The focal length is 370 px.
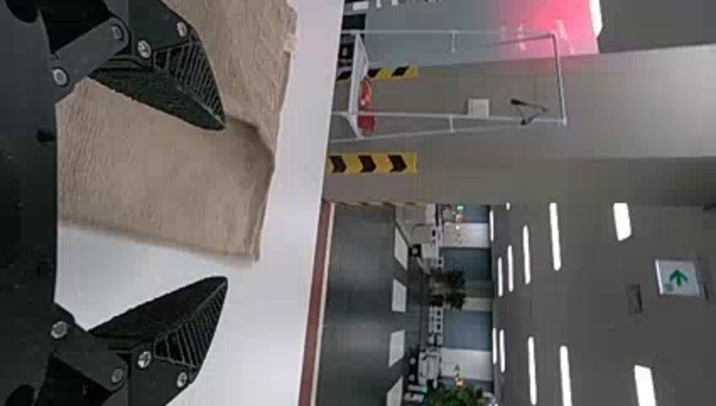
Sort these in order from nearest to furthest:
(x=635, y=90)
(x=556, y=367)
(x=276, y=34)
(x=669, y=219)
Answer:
(x=276, y=34)
(x=635, y=90)
(x=669, y=219)
(x=556, y=367)

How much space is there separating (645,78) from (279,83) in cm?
235.4

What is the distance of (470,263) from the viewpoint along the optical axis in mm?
14078

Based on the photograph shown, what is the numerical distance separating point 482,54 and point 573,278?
410.7cm

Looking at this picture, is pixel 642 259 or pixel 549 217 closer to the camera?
pixel 642 259

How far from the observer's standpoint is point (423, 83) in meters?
2.33

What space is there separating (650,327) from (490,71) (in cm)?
268.8

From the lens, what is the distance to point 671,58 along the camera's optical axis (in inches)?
79.34

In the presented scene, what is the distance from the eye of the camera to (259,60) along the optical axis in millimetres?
389

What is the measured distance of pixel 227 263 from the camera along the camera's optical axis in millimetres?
343

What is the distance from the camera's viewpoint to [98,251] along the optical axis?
22.0 cm

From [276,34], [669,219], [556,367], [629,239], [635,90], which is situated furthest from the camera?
[556,367]

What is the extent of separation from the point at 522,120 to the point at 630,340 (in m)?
3.02

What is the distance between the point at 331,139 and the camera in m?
2.31

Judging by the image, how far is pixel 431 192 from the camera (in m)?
2.59

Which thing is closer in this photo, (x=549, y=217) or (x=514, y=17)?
(x=514, y=17)

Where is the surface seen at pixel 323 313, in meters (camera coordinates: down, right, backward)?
(0.932, -0.334, -3.045)

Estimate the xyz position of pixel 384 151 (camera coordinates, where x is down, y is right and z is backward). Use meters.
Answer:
(-0.305, 0.125, -2.238)

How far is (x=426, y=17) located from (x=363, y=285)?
299.5 centimetres

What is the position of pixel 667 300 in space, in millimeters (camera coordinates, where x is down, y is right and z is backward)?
(787, 2425, -2895)

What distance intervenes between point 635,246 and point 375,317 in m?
3.14

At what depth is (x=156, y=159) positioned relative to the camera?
0.822 ft
